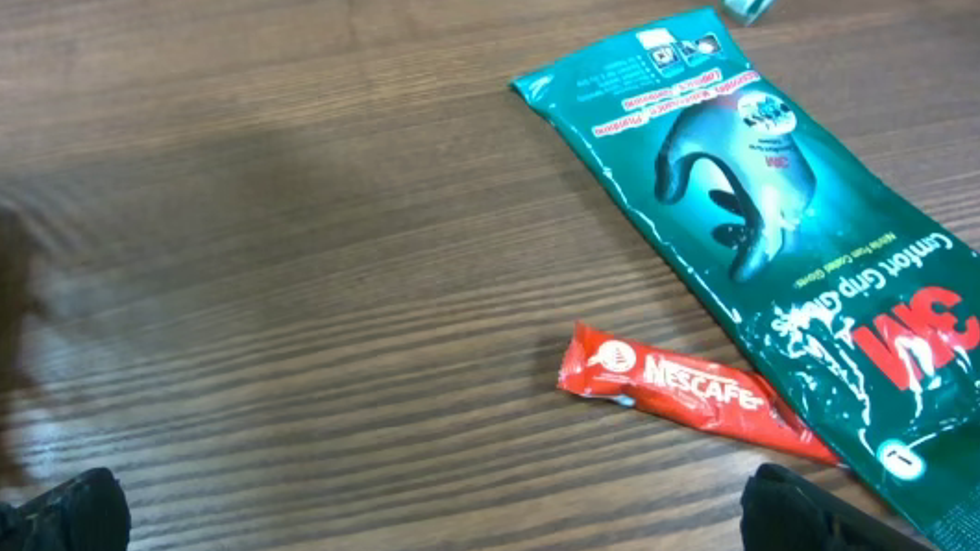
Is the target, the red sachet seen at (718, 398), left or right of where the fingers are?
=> right
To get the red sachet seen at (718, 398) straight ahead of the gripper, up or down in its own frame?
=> down
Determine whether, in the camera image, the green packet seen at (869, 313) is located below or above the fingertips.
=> above
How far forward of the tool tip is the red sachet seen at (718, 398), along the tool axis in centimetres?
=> 13 cm
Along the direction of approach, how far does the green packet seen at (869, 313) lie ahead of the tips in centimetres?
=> 16 cm
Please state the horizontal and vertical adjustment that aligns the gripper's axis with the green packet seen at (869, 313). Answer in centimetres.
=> right 19 cm and down 5 cm
